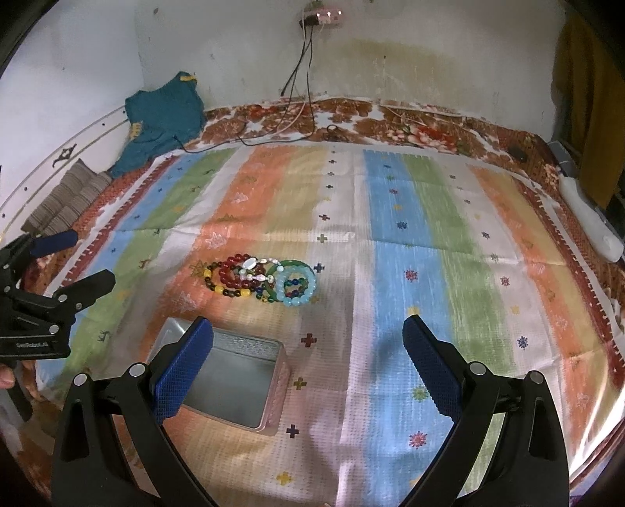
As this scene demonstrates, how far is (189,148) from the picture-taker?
73.9 centimetres

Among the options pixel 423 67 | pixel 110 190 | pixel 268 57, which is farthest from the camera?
pixel 268 57

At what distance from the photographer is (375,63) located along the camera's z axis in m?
0.70

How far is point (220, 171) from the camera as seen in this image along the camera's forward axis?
580 millimetres

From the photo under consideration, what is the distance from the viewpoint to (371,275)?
1.113 feet

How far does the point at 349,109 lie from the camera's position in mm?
790

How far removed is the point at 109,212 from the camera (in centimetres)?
51.3

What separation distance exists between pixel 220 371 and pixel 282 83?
1.05 metres

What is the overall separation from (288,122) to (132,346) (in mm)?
822

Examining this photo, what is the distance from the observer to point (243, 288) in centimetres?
33.1

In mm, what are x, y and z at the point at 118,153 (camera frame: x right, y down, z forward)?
(-908, -477, 782)

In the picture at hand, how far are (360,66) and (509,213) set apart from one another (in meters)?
0.76

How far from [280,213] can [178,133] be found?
2.296 ft

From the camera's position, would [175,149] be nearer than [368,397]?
No

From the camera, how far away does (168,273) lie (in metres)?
0.35

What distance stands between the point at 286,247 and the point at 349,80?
32.37 inches

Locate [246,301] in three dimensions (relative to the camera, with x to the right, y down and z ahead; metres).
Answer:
(-0.091, 0.065, 0.326)

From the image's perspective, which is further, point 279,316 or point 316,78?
point 316,78

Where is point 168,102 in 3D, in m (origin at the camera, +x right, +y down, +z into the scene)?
(-0.663, -0.704, 0.795)

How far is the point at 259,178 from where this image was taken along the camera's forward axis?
0.54 metres

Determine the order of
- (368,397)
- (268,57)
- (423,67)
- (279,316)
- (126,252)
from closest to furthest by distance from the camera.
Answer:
(368,397) < (279,316) < (126,252) < (423,67) < (268,57)

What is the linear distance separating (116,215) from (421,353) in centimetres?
72.7
